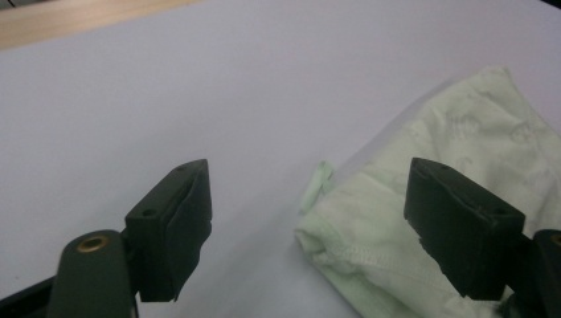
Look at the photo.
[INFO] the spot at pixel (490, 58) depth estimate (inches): 10.9
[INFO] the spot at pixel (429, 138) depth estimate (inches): 7.6
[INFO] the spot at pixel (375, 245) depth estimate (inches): 5.4
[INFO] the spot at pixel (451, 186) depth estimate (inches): 3.1
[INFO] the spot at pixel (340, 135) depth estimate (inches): 7.7
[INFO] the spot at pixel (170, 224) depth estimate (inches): 2.7
